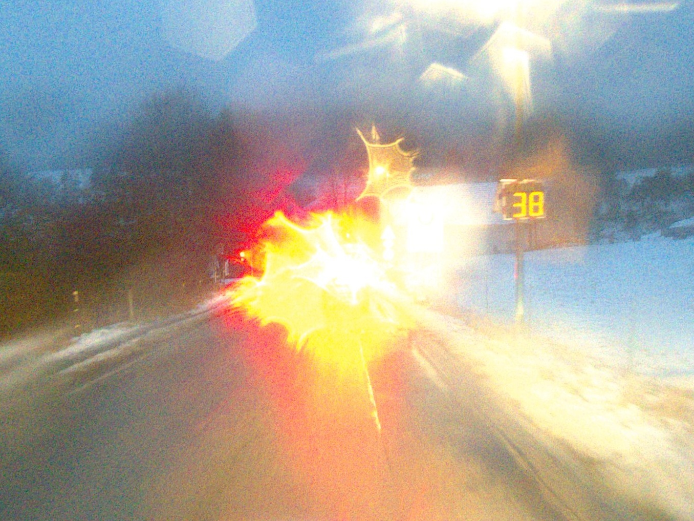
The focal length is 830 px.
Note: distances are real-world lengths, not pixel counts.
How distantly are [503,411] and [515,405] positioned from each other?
0.94 ft

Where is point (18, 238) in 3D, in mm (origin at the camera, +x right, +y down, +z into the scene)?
(-7070, -441, 17883)

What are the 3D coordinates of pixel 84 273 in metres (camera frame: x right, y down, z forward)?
(-8.34, 0.39, 26.41)

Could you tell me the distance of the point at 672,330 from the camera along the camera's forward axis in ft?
60.8

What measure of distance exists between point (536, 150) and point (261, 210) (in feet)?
133

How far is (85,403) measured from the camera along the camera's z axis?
10029 millimetres

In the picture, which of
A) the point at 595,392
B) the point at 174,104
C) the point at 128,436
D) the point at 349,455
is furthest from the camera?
the point at 174,104

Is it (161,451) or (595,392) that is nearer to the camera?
(161,451)

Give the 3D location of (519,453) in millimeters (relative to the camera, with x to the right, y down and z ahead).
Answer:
(1437, 1527, 6861)

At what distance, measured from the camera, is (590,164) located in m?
12.2

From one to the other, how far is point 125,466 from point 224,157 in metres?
43.2

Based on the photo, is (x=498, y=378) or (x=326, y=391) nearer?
(x=326, y=391)

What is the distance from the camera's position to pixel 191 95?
162 ft

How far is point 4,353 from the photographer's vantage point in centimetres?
1687

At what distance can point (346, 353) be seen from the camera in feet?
46.0

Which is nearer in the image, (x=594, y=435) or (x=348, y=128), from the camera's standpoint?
(x=594, y=435)

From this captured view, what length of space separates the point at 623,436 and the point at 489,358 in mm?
5684

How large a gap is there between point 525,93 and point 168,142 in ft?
125

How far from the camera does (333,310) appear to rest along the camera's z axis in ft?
84.3

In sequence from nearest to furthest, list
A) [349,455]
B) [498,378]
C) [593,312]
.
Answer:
[349,455], [498,378], [593,312]

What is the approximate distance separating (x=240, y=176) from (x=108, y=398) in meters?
38.9

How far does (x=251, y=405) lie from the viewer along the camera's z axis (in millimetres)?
9050

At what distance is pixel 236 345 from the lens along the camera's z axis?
54.7 ft
